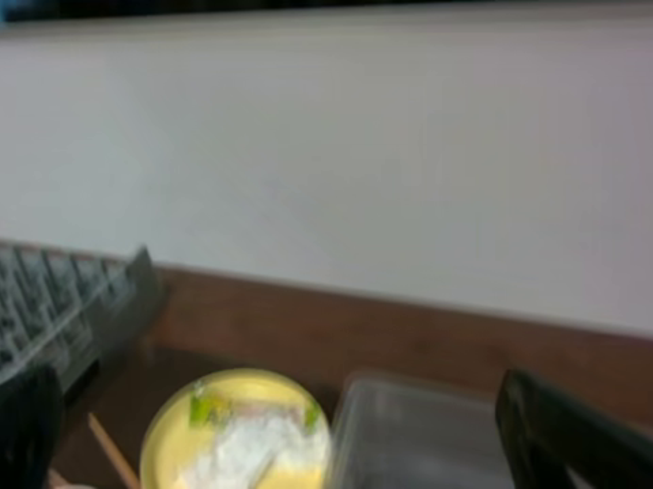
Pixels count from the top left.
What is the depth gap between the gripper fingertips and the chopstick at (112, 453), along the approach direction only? Approx. 9.7 inches.
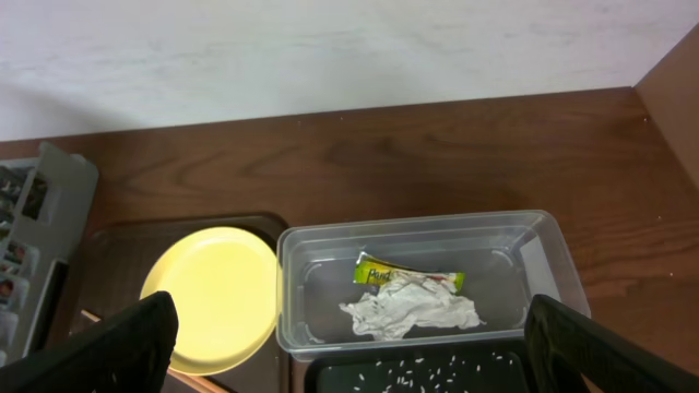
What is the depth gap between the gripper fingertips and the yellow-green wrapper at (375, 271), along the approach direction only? Approx. 12.3 inches.
